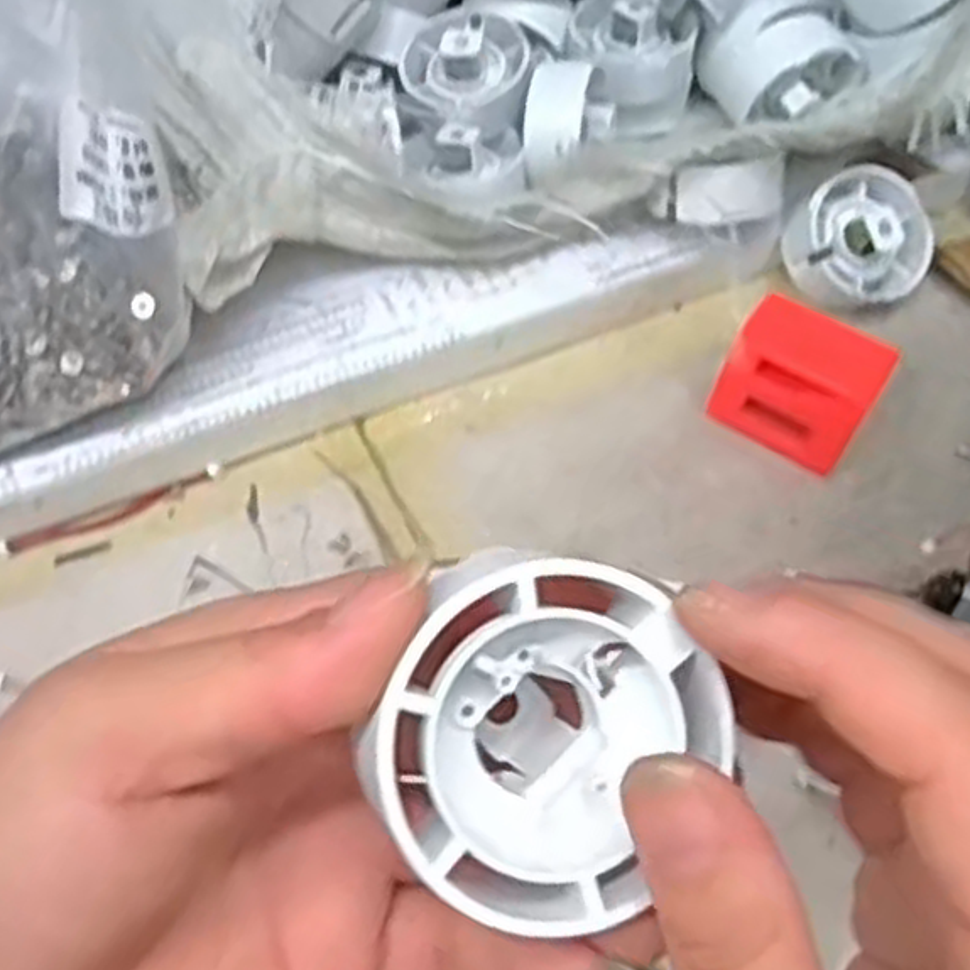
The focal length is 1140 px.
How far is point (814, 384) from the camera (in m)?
0.412
